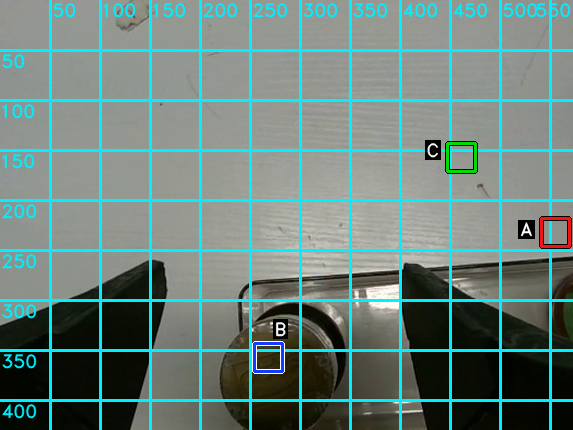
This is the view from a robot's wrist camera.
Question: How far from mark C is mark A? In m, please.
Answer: 0.070 meters

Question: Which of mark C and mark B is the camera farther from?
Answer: mark C

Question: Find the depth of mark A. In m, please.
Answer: 0.248 meters

